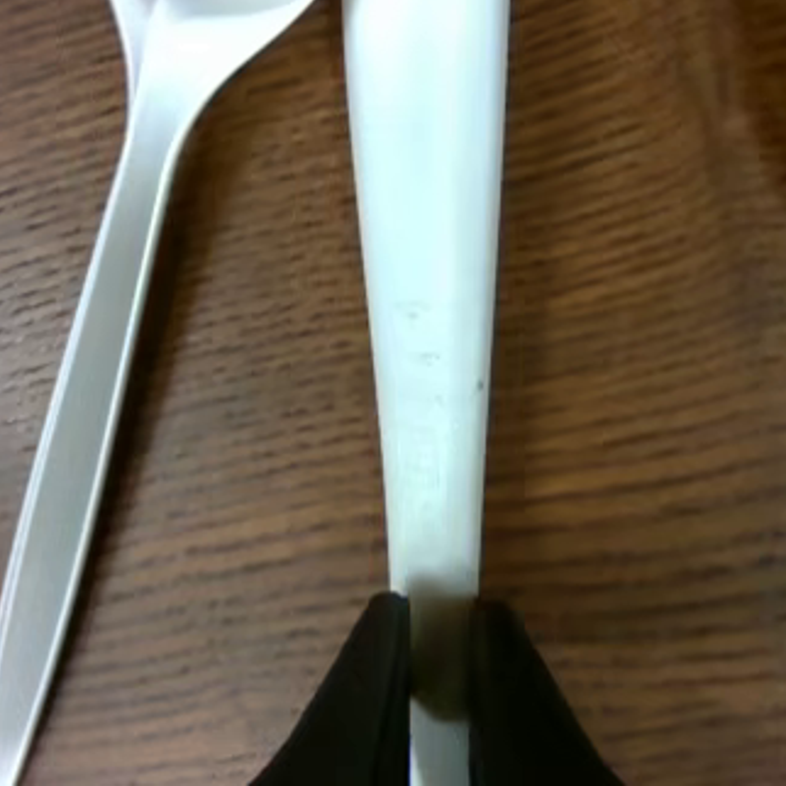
[INFO] end effector lateral offset to the white handle at (91, 379): 1.8 in to the left
[INFO] gripper approach distance the white handle at (91, 379): 0.9 in
